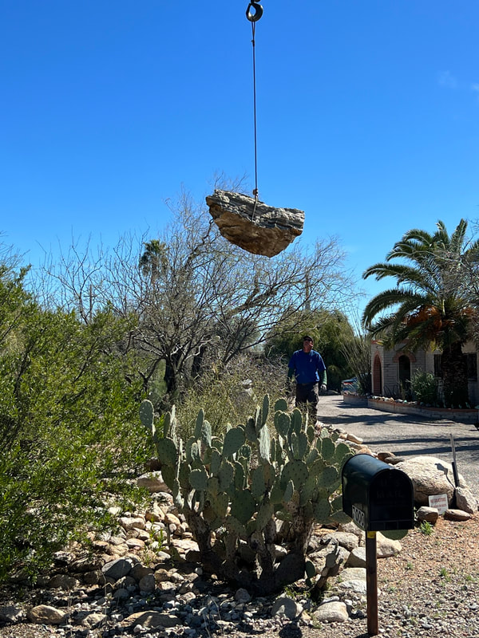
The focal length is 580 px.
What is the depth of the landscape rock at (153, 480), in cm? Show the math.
Edge pixels: (136, 484), (165, 484)
True span ≈ 32.5 cm
Apparent span = 165 − 136 = 29 px
Depth = focal length × true span ÷ apparent span = 580 × 32.5 ÷ 29 = 650.0 cm
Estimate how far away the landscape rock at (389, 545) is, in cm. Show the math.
Edge pixels: (379, 532), (379, 558)
True span ≈ 21.7 cm
Apparent span = 558 − 532 = 26 px
Depth = focal length × true span ÷ apparent span = 580 × 21.7 ÷ 26 = 484.1 cm
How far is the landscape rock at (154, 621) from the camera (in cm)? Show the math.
Edge pixels: (124, 619), (180, 623)
True span ≈ 35.4 cm
Apparent span = √((180 − 124)² + (623 − 619)²) = 56 px
Depth = focal length × true span ÷ apparent span = 580 × 35.4 ÷ 56 = 366.6 cm
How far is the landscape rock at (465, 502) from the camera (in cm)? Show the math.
Edge pixels: (466, 488), (466, 512)
True span ≈ 25.9 cm
Apparent span = 512 − 488 = 24 px
Depth = focal length × true span ÷ apparent span = 580 × 25.9 ÷ 24 = 625.9 cm
